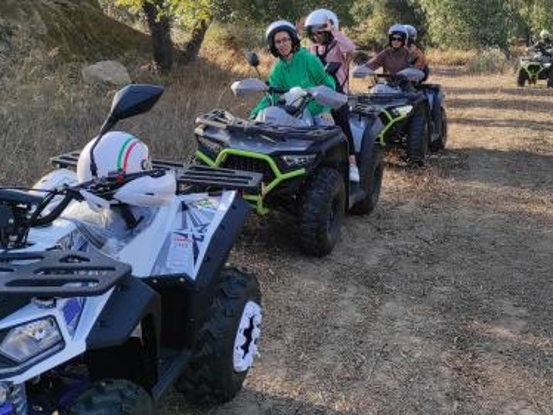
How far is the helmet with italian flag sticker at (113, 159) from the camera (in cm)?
287.1
